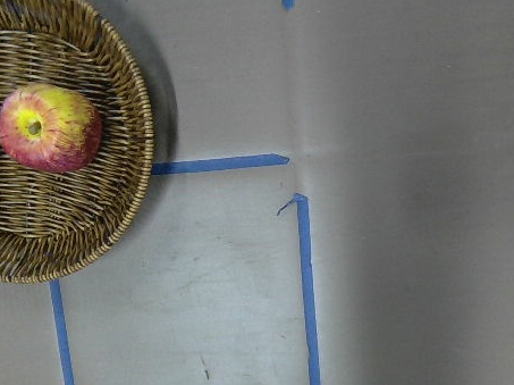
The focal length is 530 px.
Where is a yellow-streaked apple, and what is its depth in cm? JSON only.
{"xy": [49, 123], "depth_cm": 40.8}
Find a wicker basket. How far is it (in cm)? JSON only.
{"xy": [23, 225], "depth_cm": 47.6}
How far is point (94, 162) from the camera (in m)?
0.462
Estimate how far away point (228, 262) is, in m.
0.477
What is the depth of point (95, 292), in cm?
49.2
